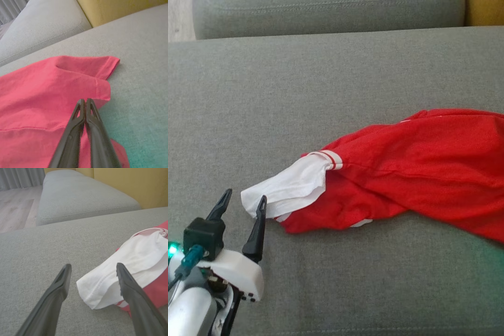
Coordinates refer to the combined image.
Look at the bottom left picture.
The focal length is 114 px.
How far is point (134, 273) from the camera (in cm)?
13.3
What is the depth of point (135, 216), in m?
0.360
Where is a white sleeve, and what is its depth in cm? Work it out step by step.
Pixel: (137, 261)
Endpoints: (86, 304), (167, 238)
Span in pixels = √((167 − 86)² + (304 − 238)²) = 104 px
Physical span ≈ 12.5 cm
Distance from the camera = focal length × physical span / span in pixels = 114 × 12.5 / 104 = 13.7 cm
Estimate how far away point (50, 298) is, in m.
0.069
